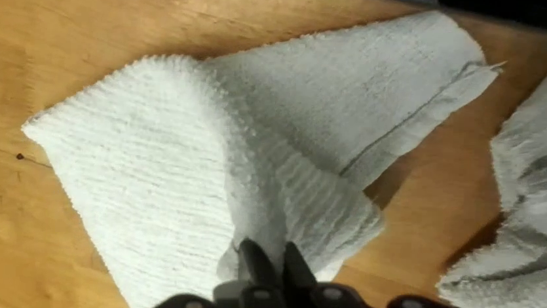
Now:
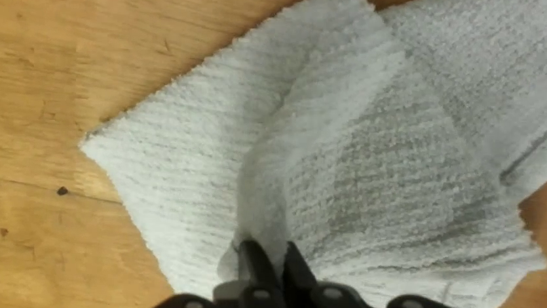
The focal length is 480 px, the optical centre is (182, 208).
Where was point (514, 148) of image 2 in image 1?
[337, 163]
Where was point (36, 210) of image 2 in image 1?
[1, 168]
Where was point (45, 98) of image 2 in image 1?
[5, 85]
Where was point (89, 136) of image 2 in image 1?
[33, 119]
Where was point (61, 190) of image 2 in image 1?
[19, 155]
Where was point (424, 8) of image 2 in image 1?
[260, 55]
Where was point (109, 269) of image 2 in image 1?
[55, 219]
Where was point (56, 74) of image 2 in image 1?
[12, 68]
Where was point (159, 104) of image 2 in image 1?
[82, 101]
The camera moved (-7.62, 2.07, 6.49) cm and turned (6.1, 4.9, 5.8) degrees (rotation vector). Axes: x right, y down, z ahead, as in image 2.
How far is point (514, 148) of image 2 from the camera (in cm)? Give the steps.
Match in image 1: (337, 163)
Lens distortion: small
Corrected for the turn = (337, 163) rotated by (-6.1, -4.9, -5.8) degrees = (289, 202)
Disparity in x = 289 - 514 = -225 px
Pixels from centre = 289 - 182 = 107 px
Depth = (focal length * move right - pixels from centre * move ahead) / disparity = (480 * (-7.62) - 107 * 6.49) / (-225) = (-3657.6 - 694.43) / (-225) = -4352.03 / (-225) = 19.3 cm
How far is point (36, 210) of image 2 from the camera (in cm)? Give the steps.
Match in image 1: (1, 168)
Lens distortion: small
Corrected for the turn = (1, 168) rotated by (-6.1, -4.9, -5.8) degrees = (-48, 240)
Disparity in x = -48 - 36 = -84 px
Pixels from centre = -48 - 182 = -230 px
Depth = (focal length * move right - pixels from centre * move ahead) / disparity = (480 * (-7.62) - (-230) * 6.49) / (-84) = (-3657.6 - (-1492.7)) / (-84) = -2164.9 / (-84) = 25.8 cm
